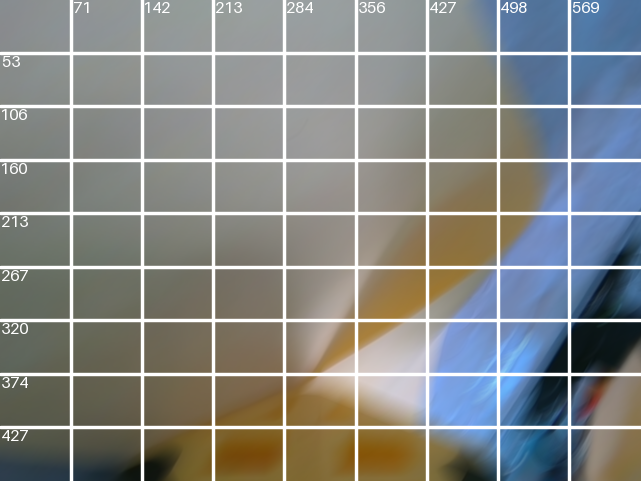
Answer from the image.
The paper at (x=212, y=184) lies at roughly 5.8 cm from the camera.
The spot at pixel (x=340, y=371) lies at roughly 10.2 cm from the camera.
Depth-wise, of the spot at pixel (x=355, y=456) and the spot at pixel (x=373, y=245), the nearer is the spot at pixel (x=355, y=456).
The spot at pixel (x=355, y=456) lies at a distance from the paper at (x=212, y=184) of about 4.8 cm.
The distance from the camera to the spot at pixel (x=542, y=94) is 13.7 cm.
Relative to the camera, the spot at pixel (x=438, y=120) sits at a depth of 9.5 cm.
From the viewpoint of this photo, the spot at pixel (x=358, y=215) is 8.6 cm away.
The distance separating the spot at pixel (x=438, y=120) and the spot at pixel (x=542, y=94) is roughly 6.2 cm.
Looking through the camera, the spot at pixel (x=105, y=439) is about 5.9 cm away.
